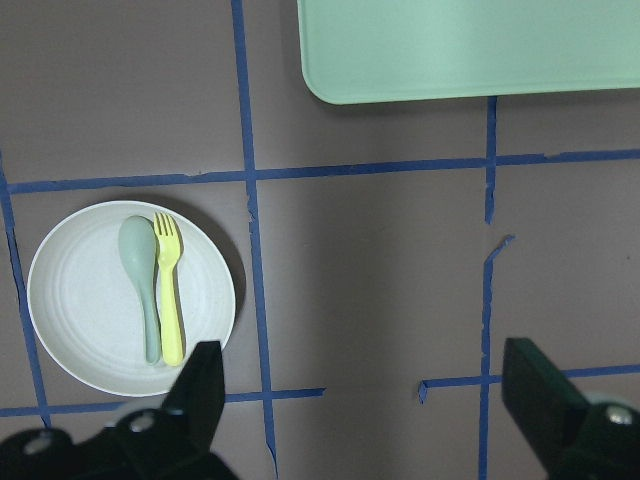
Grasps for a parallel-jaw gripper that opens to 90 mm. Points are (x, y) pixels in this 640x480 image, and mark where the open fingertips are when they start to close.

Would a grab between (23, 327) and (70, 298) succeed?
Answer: Yes

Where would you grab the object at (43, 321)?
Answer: [[115, 292], [198, 278]]

